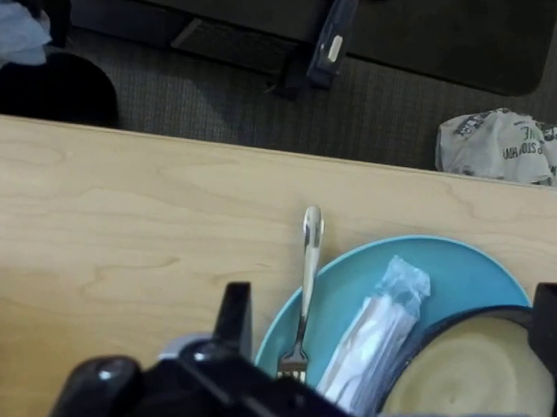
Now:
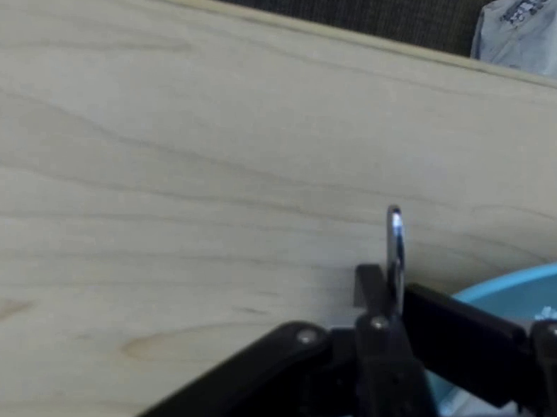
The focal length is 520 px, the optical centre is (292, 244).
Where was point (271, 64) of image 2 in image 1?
[264, 165]
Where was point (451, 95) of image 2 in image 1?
[335, 172]
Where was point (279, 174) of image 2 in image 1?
[270, 205]
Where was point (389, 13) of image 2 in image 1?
[367, 135]
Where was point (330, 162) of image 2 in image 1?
[289, 200]
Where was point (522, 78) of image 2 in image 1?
[364, 164]
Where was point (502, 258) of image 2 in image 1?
[373, 241]
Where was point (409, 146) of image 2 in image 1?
[321, 192]
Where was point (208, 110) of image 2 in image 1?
[242, 182]
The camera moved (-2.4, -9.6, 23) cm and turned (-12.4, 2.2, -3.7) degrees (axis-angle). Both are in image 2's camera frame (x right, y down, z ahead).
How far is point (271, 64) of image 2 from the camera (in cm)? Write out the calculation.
Same point in image 1: (264, 165)
Lens distortion: small
Corrected for the turn = (264, 165) rotated by (12.4, -2.2, 3.7) degrees = (251, 41)
Parallax in y = 41 - 64 = -23 px
Pixels from centre = 41 - 244 = -203 px
Depth = (focal length · move down - pixels from centre · move ahead) / parallax = (520 · (-9.6) - (-203) · 23) / (-23) = (-4992 - (-4669)) / (-23) = -323 / (-23) = 14.0 cm
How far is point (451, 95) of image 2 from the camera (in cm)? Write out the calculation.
Same point in image 1: (335, 172)
Lens distortion: small
Corrected for the turn = (335, 172) rotated by (12.4, -2.2, 3.7) degrees = (325, 55)
Parallax in x = 325 - 451 = -126 px
Pixels from centre = 325 - 292 = 33 px
Depth = (focal length · move right - pixels from centre · move ahead) / parallax = (520 · (-2.4) - 33 · 23) / (-126) = (-1248 - 759) / (-126) = -2007 / (-126) = 15.9 cm
